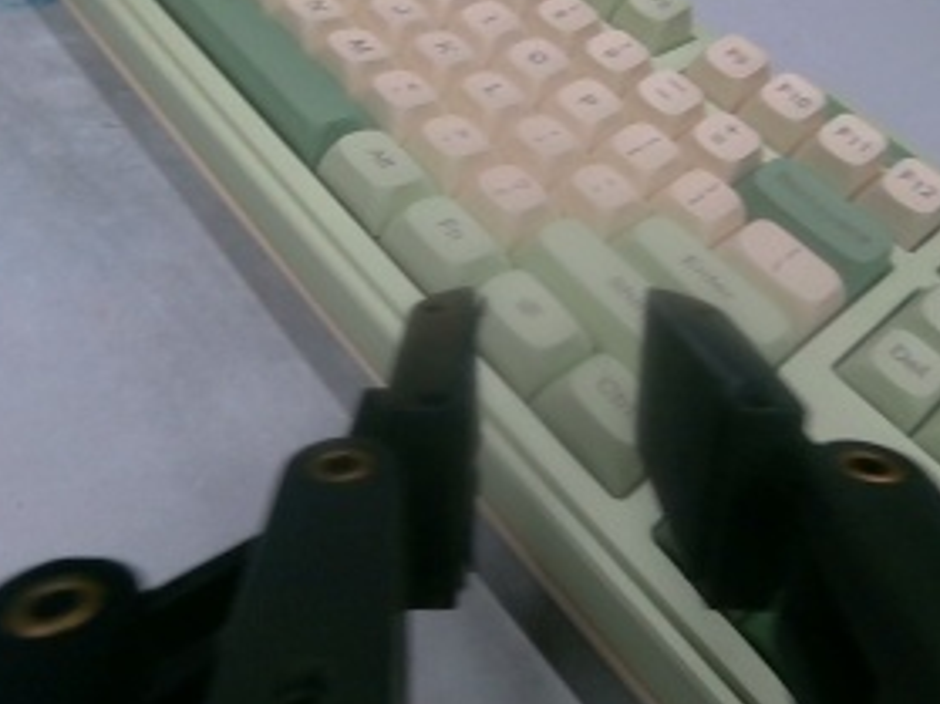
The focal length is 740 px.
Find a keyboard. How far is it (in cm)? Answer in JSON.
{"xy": [456, 102], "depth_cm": 17.4}
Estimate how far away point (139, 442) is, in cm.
13.5
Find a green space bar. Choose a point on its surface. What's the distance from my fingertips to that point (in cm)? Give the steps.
Where the fingertips would meet: at (558, 372), depth ≈ 11.2 cm
Green space bar: at (284, 85), depth ≈ 16.2 cm
Forward = object depth - fingertip depth = 16.2 - 11.2 = 5.0 cm
Right of the fingertips ≈ -5.7 cm
Down from the fingertips ≈ -6.1 cm
Total distance = √(forward² + right² + down²) = √(5.0² + (-5.7)² + (-6.1)²) = 9.7 cm
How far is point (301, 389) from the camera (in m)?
0.149
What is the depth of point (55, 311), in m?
0.147
